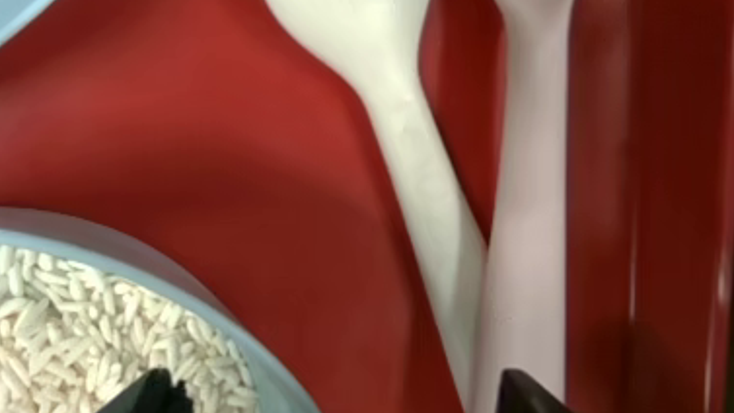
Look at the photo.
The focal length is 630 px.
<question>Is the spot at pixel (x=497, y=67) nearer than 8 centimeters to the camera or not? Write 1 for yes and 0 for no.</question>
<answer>0</answer>
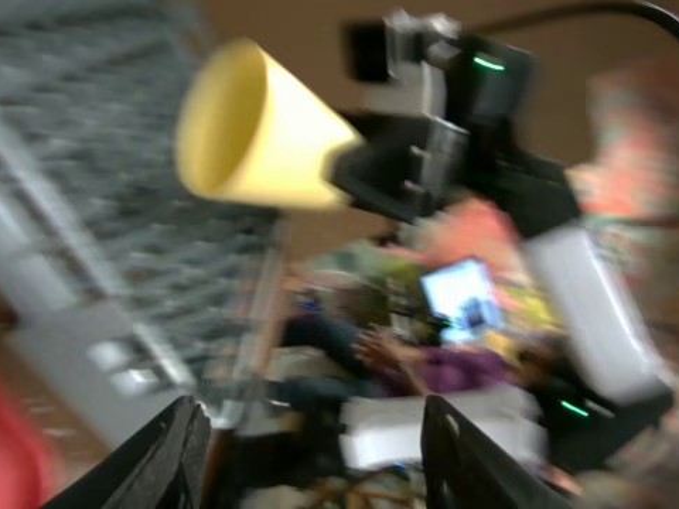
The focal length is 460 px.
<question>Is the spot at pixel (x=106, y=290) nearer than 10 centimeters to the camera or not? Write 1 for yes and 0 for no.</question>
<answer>0</answer>
